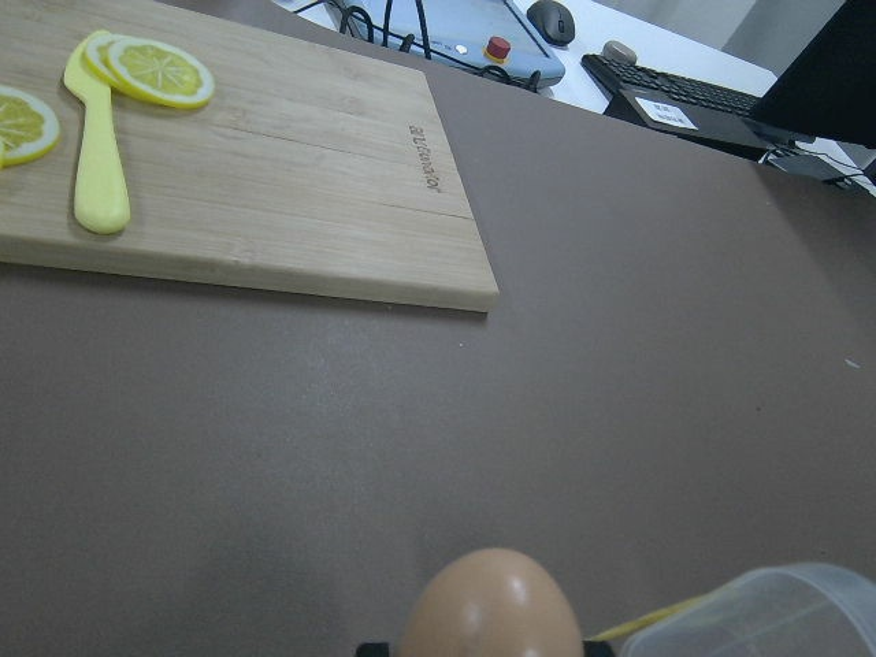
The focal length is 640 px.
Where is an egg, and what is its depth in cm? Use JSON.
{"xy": [494, 605], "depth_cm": 14.7}
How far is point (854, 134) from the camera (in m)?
0.771
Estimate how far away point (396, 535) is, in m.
0.263
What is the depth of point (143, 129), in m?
0.336
